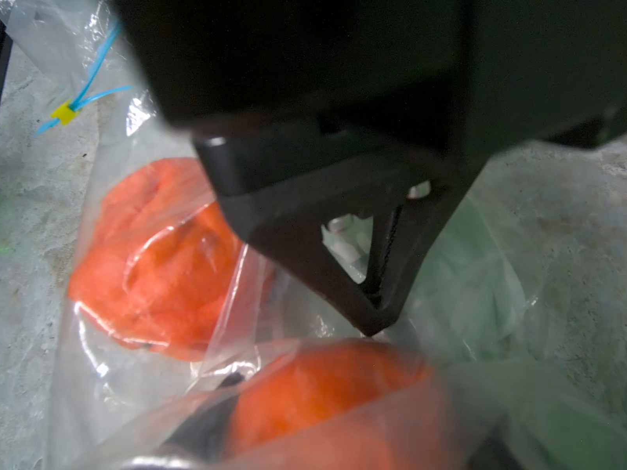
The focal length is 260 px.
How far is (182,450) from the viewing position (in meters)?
0.065

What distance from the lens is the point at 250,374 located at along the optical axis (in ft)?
0.321

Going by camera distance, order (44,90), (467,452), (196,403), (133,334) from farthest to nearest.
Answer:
(44,90), (196,403), (133,334), (467,452)

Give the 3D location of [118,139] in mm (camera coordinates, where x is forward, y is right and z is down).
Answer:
(218, -147, -68)

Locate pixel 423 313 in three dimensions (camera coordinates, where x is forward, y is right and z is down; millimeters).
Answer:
(126, 55, 36)

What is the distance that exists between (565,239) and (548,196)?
0.95 inches

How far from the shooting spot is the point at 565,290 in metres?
0.115

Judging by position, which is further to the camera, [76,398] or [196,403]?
[76,398]

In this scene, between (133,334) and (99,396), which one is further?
(99,396)

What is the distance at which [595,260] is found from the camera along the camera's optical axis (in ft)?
0.381

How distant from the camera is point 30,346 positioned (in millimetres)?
166

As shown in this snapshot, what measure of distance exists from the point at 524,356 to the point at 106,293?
164 millimetres

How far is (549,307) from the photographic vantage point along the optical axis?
4.48 inches

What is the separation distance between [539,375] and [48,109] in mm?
385

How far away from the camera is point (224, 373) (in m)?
0.107

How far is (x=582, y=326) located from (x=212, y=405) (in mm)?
154

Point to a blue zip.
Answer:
(80, 97)

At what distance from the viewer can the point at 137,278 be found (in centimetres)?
9.3
